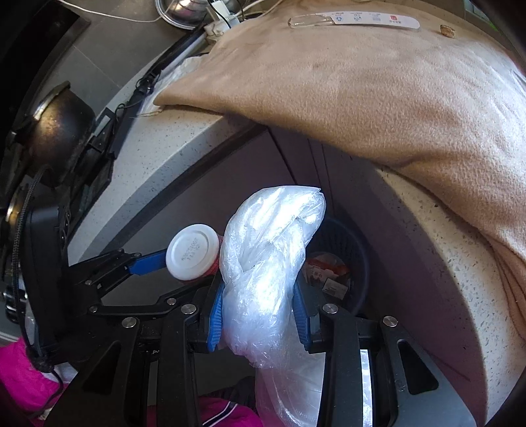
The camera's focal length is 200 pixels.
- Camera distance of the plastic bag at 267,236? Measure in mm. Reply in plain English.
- 101 mm, roughly.
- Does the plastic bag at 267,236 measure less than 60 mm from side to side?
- Yes.
